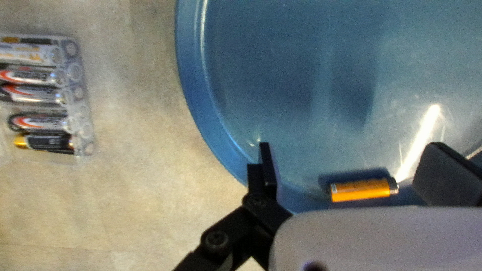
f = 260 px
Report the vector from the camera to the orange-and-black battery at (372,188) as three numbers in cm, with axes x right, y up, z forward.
(10.0, -3.6, 19.9)
